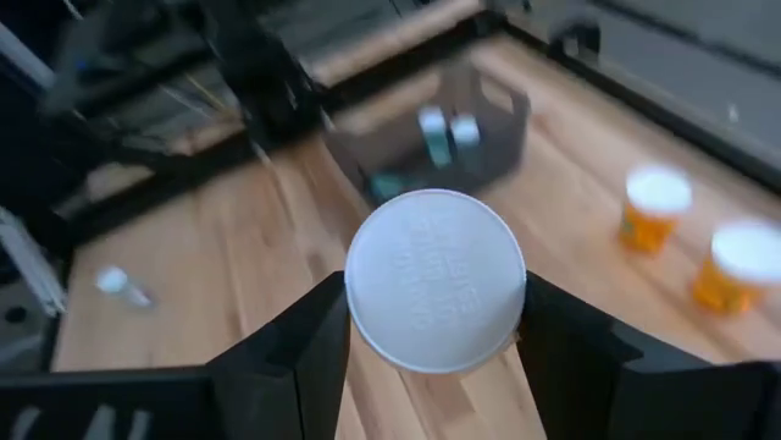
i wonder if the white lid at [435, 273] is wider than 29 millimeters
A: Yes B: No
A: Yes
